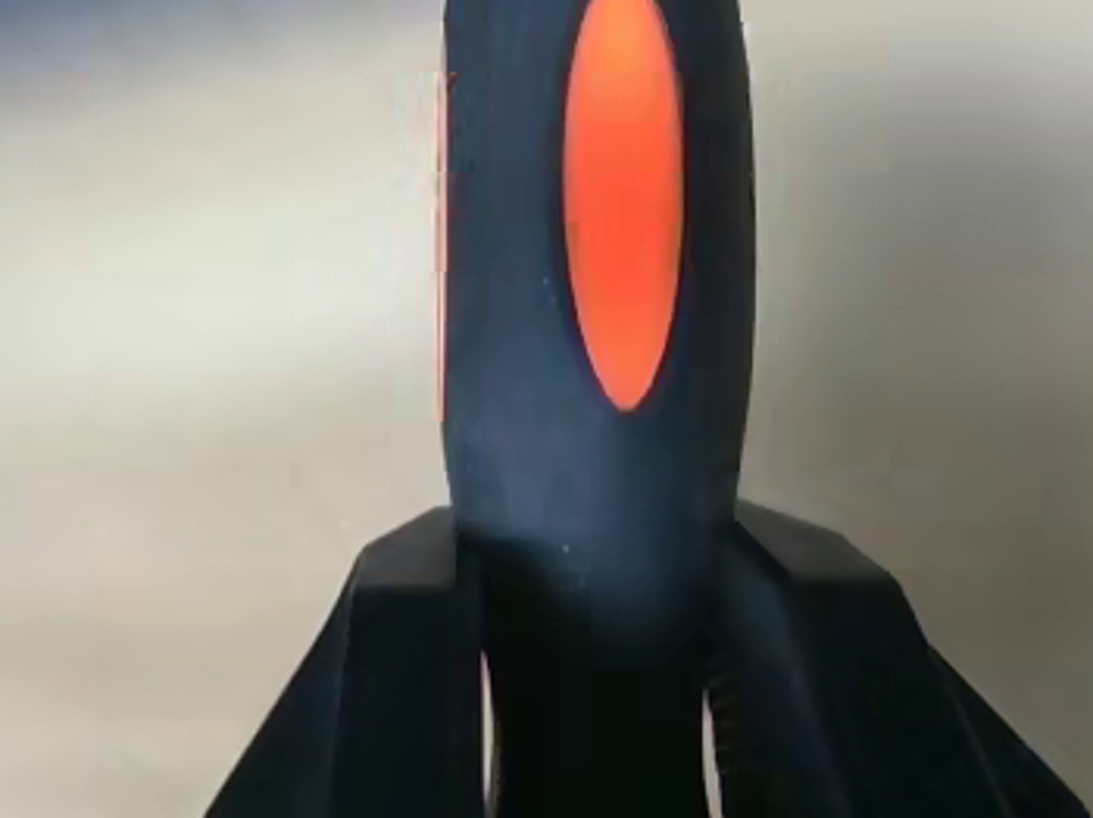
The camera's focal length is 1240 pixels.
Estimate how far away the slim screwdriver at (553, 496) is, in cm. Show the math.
Physical size: about 2.0 cm
Opposite edges: (454, 496), (735, 496)
Apparent size = 735 - 454 = 281 px
Depth = focal length * physical size / apparent size = 1240 * 2.0 / 281 = 8.8 cm
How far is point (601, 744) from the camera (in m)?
0.086
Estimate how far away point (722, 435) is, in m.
0.087
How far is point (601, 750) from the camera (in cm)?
8.6
